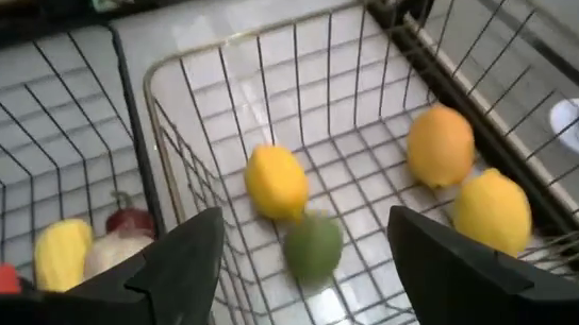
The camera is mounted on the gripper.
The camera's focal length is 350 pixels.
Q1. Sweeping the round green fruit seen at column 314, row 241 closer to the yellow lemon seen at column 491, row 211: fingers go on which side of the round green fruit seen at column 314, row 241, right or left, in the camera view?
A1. left

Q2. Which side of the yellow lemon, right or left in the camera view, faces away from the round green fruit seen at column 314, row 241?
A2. right

